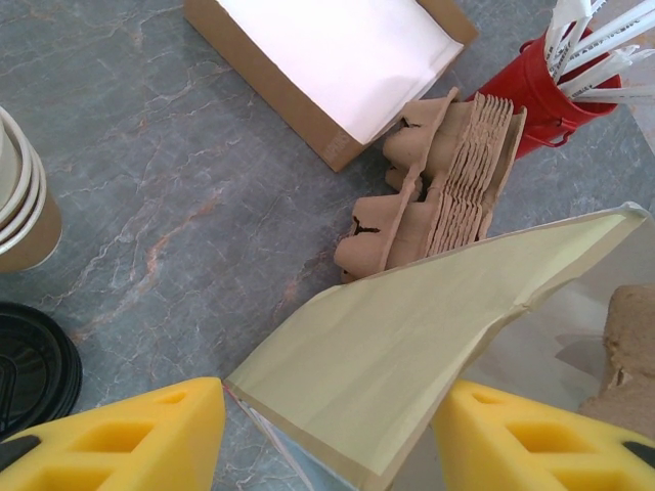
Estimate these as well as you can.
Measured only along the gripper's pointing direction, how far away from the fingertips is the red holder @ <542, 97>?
31.1 cm.

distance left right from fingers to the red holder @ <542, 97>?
I'd say 19.0 cm to the right.

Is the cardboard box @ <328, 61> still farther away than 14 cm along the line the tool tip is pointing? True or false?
true

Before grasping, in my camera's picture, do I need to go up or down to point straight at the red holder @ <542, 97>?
Shift up.

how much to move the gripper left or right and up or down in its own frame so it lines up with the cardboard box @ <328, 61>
Shift 0.1 cm to the left and 6.4 cm up.

